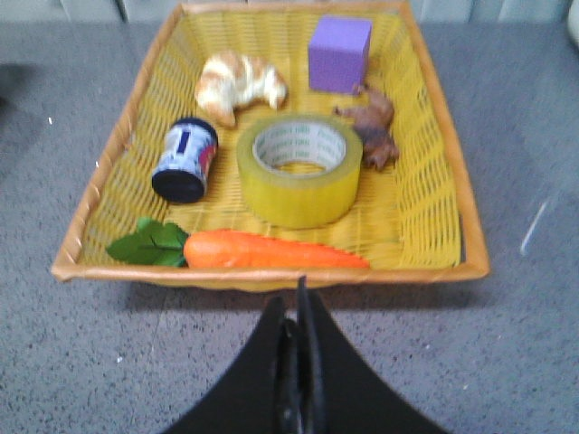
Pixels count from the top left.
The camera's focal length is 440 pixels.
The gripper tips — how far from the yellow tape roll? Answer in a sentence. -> The gap from the gripper tips to the yellow tape roll is around 245 mm.
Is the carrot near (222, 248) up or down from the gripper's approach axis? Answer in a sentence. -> To aim directly at the carrot near (222, 248), the end effector must shift, in its own frame, down.
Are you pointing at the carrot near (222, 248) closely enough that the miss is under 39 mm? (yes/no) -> No
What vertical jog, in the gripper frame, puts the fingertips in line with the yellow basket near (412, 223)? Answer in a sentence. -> In the gripper's frame, the vertical correction needed to align with the yellow basket near (412, 223) is 73 mm down.
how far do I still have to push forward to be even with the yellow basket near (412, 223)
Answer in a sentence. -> The fingertips would draw level with the yellow basket after a forward move of 246 mm.
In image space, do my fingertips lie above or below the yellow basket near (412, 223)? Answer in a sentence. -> In the photo, the fingertips are below the yellow basket near (412, 223).
